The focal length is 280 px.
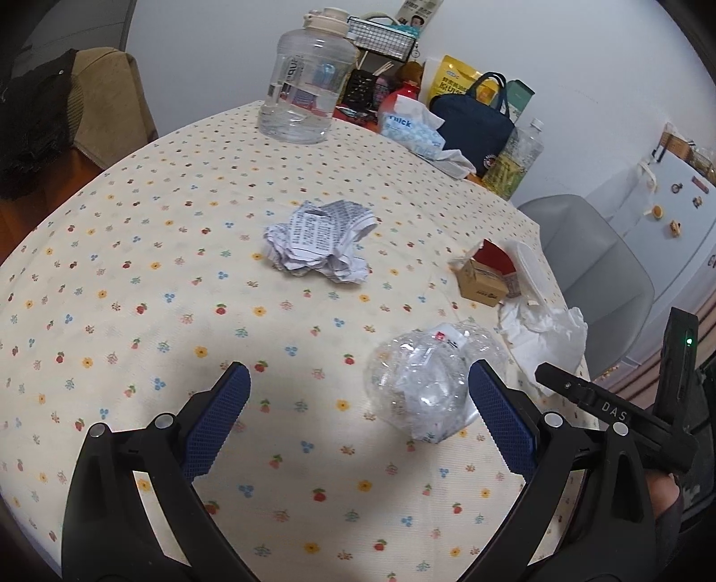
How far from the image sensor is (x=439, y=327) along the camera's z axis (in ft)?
0.597

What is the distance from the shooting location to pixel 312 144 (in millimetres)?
383

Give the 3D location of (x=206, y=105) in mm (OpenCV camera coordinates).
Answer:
(-656, -788, 868)

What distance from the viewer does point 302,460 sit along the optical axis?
12.1cm

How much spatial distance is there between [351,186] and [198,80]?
1.123 m

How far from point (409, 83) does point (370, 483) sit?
73.6cm

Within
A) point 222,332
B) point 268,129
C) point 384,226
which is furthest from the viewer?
point 268,129

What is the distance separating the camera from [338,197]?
297 mm

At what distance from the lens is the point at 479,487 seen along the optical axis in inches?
5.33

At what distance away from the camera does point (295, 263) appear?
18.0 cm

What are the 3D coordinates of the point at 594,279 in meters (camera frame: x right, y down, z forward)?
(0.598, -0.018, 0.503)

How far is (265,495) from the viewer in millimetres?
101

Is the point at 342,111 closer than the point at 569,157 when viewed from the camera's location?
Yes

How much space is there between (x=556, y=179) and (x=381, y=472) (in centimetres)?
123.0

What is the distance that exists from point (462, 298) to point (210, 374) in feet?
0.745

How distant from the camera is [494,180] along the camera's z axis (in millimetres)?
573

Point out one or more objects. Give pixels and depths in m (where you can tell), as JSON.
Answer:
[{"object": "crumpled printed paper", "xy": [322, 241], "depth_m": 0.183}, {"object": "big clear water jug", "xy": [304, 84]}, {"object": "flowered tablecloth", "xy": [135, 314], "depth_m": 0.132}, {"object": "crushed clear plastic bottle", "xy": [430, 381]}, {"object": "tissue box", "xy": [412, 129], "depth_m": 0.498}, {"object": "navy bag", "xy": [475, 121], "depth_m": 0.542}]

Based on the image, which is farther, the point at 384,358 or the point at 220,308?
the point at 384,358
